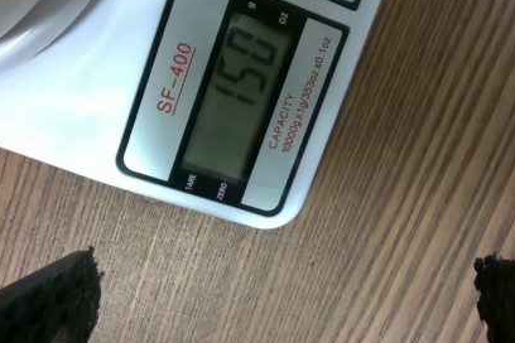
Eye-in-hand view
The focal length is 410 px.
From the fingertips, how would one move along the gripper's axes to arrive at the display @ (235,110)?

0.020 m left, 0.021 m up and 0.050 m forward.

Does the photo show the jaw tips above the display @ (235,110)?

No.

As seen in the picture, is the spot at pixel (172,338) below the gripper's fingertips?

Yes.

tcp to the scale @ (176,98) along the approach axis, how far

0.048 m from the fingertips.

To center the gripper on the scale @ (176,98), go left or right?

It's left for the scale @ (176,98).

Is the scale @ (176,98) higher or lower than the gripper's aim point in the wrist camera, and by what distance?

The scale @ (176,98) is 0.026 m up.

